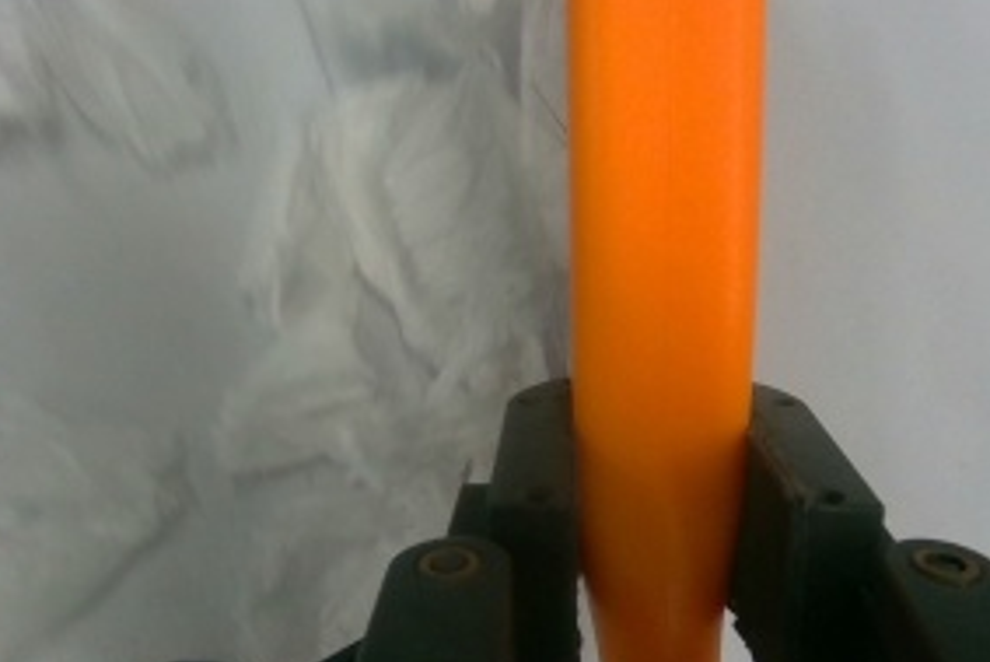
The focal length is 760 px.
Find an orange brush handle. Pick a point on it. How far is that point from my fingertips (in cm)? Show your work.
Where the fingertips would meet: pixel (643, 446), depth ≈ 11.2 cm
Orange brush handle: pixel (662, 36), depth ≈ 7.9 cm
Ahead = object depth - fingertip depth = 7.9 - 11.2 = -3.3 cm
Right of the fingertips ≈ -0.1 cm
Down from the fingertips ≈ -4.4 cm
Total distance = √(ahead² + right² + down²) = √((-3.3)² + (-0.1)² + (-4.4)²) = 5.5 cm
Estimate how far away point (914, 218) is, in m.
0.179
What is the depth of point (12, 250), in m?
0.151
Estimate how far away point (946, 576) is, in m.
0.070
